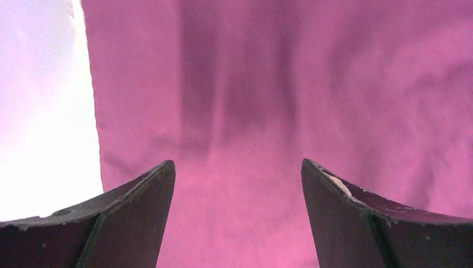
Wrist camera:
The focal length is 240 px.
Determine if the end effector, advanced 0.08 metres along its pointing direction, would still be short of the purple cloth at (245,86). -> No.
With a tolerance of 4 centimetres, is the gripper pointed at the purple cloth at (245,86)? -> Yes.
